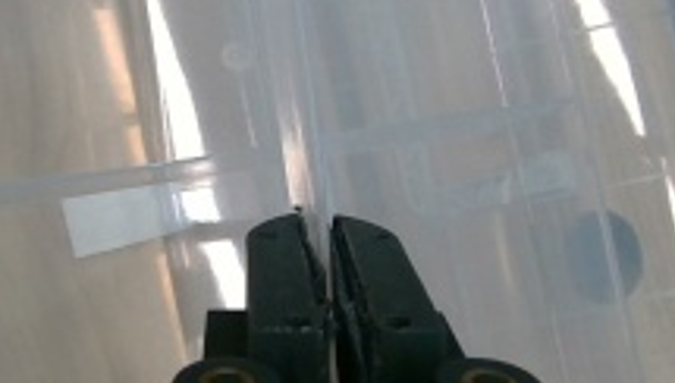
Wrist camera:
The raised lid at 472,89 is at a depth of 33.2 centimeters.
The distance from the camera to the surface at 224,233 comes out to 29.0 centimeters.
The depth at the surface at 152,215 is 28.5 centimeters.
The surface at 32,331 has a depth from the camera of 26.2 centimeters.
